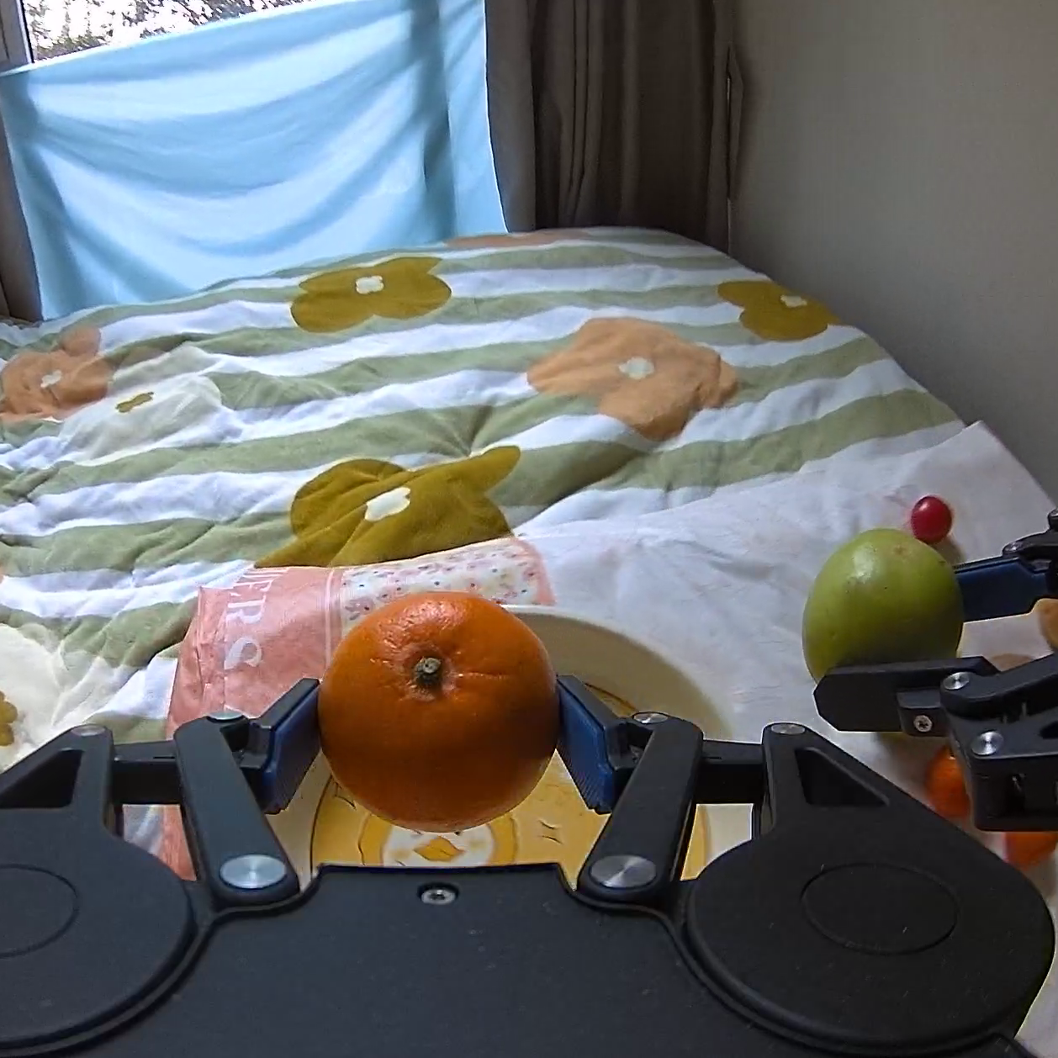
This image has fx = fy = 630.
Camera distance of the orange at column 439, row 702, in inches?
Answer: ~4.6 in
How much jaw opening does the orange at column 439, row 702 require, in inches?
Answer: ~1.9 in
